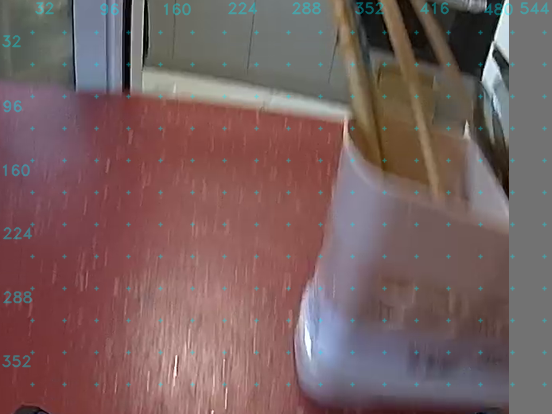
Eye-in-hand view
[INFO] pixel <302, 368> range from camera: 24.2 centimeters
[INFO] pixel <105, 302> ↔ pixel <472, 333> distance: 20.5 centimeters
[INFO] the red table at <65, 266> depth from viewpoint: 30.2 centimeters
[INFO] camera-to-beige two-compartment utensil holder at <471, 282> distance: 18.3 centimeters
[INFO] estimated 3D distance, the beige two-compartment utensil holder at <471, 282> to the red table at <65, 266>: 24.2 centimeters
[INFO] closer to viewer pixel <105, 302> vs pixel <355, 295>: Pixel <355, 295>
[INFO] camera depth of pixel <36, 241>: 31.9 centimeters
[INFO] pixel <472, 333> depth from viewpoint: 20.1 centimeters
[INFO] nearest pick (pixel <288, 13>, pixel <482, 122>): Pixel <482, 122>
